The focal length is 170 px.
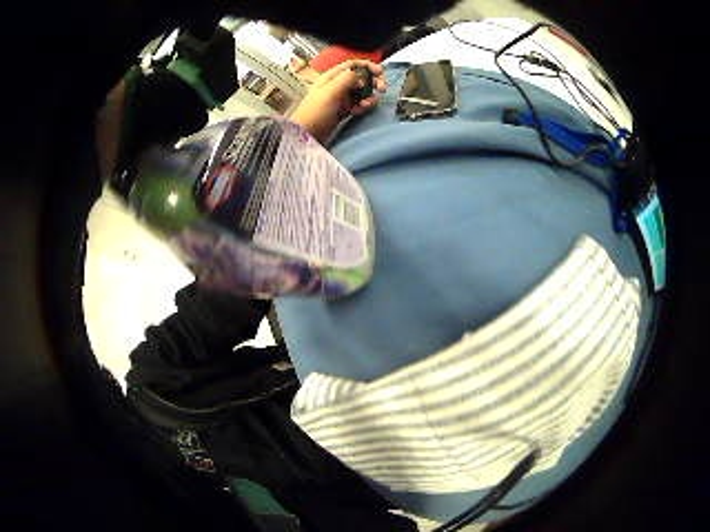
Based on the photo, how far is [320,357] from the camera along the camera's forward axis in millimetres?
138

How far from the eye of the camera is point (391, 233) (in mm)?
131

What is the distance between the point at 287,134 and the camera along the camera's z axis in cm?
8.2

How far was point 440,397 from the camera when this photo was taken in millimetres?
79

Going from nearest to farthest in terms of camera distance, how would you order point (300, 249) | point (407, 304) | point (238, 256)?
point (238, 256)
point (300, 249)
point (407, 304)

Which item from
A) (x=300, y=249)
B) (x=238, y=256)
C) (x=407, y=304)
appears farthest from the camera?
(x=407, y=304)

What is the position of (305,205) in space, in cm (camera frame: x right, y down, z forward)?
(-3.0, -2.7, 8.8)

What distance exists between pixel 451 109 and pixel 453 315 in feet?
0.64

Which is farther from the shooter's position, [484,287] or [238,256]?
[484,287]

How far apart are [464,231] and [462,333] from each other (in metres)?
0.06

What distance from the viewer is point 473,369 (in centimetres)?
7.6

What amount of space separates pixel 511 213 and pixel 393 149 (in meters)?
0.11

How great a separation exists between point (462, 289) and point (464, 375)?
0.175 ft

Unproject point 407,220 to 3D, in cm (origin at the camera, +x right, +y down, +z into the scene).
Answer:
(3.5, -2.7, 12.7)

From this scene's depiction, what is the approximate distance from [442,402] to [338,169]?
0.577ft

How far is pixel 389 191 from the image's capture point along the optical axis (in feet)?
0.48

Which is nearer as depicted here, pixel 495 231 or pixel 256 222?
pixel 256 222

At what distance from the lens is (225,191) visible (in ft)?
0.17

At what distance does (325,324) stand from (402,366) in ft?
0.25

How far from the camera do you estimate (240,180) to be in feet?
0.19

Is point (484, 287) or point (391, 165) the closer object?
point (484, 287)

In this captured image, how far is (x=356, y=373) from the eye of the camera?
0.12 metres

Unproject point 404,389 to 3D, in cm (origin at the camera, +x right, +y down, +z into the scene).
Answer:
(3.0, 9.0, 9.4)
